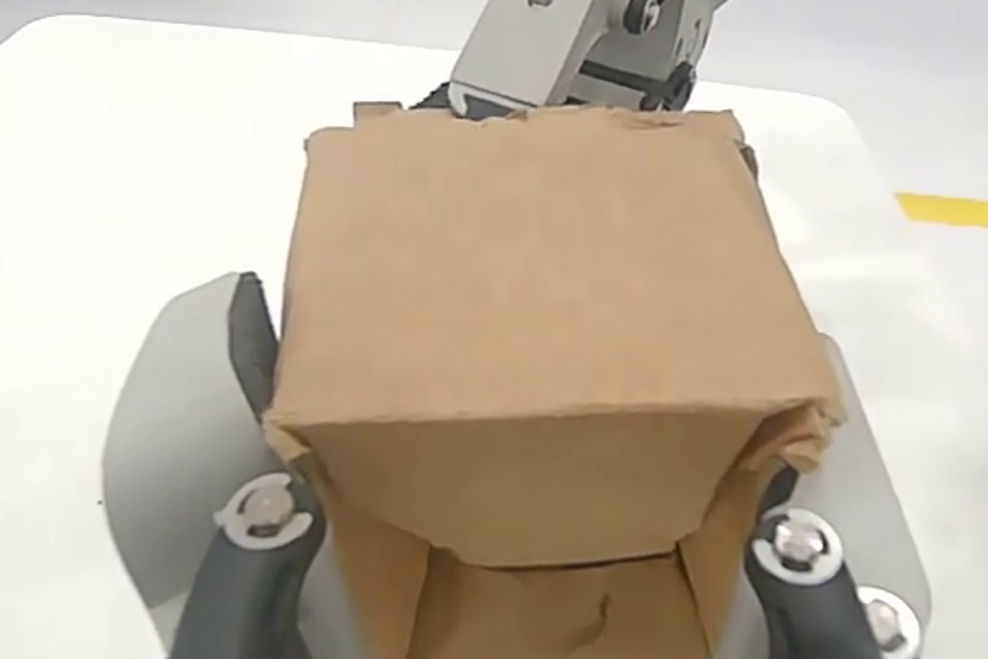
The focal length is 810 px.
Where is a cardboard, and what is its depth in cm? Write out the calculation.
Position in the image: (549, 367)
Endpoints: (267, 429), (828, 433)
Size in the image = √((828 - 267)² + (433 - 429)²) = 561 px
True size ≈ 6.7 cm
Distance from the camera = focal length × true size / size in the image = 810 × 6.7 / 561 = 9.7 cm
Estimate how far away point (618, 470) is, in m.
0.103
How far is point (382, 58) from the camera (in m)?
0.568
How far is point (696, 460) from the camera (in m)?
0.102
